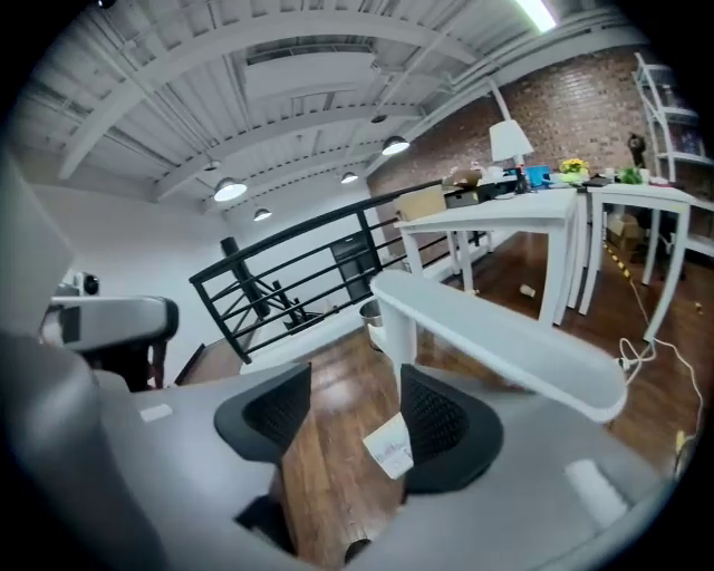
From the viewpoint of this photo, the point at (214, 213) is 4.39 m away.
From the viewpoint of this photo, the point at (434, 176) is 3.64 m away.
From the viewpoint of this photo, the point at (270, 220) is 5.79 m away.
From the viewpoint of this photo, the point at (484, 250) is 1.81 m away.
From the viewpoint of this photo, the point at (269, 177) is 4.00 m away.
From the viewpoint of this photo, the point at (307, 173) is 5.44 m away.
